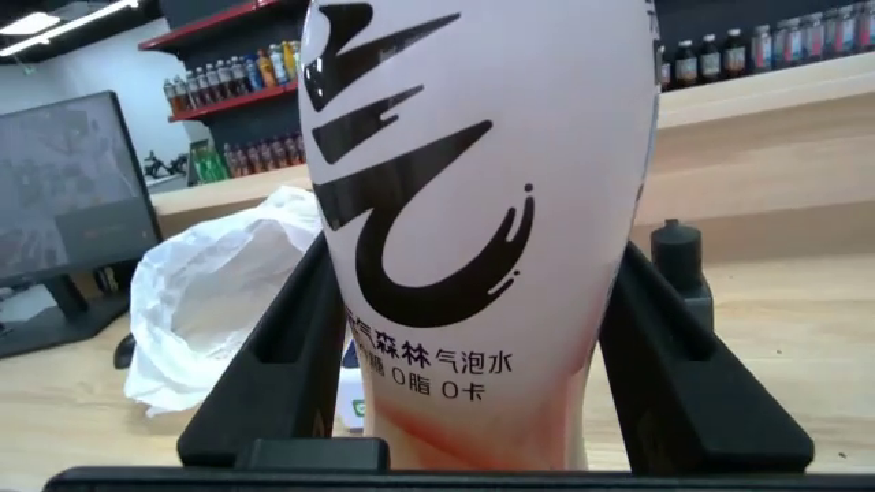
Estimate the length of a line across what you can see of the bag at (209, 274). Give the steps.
True span ≈ 27.6 cm
Edges: (127, 395), (257, 206)
Span in pixels = √((257 − 127)² + (395 − 206)²) = 229 px
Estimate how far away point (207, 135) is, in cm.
247.9
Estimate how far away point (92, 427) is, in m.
0.53
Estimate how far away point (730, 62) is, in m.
1.62
